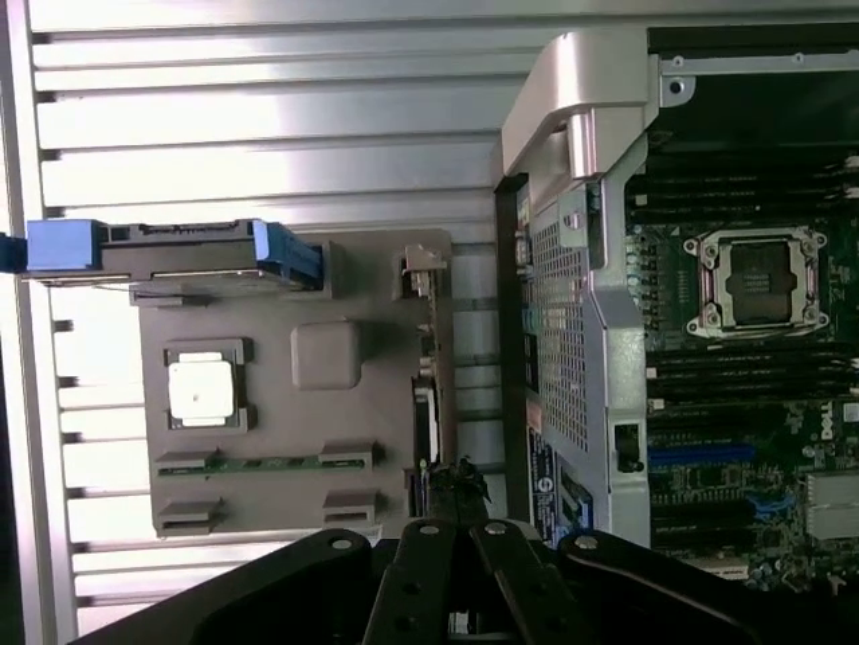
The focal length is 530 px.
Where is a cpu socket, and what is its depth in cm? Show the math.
Pixel: (759, 274)
Endpoints: (699, 285), (817, 281)
Span in pixels = √((817 − 699)² + (285 − 281)²) = 118 px
True span ≈ 8.5 cm
Distance from the camera = focal length × true span ÷ span in pixels = 530 × 8.5 ÷ 118 = 38.2 cm
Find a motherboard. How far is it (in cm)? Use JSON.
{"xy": [744, 238], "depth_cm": 36.0}
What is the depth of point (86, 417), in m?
0.375
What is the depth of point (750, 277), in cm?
36.3
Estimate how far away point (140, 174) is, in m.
0.371
